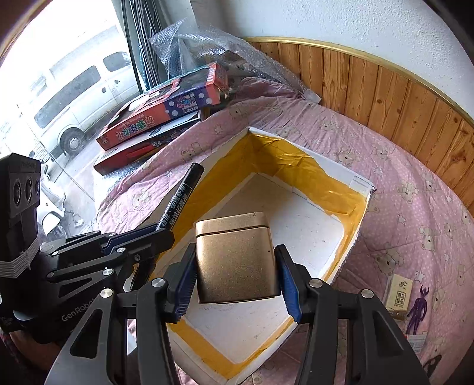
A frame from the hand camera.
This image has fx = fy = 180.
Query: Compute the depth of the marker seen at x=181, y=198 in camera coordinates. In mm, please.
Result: Estimated at 157 mm.
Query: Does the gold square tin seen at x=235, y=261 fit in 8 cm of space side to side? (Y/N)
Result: Y
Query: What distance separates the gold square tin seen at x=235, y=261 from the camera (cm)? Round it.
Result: Looks like 10 cm.
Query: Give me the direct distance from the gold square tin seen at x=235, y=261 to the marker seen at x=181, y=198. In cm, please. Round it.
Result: Approximately 8 cm.
